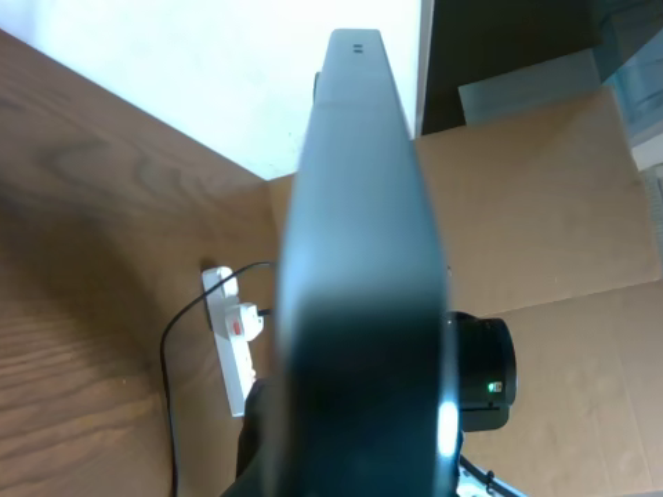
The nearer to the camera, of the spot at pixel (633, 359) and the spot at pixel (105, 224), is the spot at pixel (105, 224).
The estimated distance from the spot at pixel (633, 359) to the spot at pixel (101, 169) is 96.9 centimeters.
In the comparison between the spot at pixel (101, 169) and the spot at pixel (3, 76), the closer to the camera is the spot at pixel (3, 76).
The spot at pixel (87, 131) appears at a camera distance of 45.7 centimeters.
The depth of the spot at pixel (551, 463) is 88.3 centimeters.
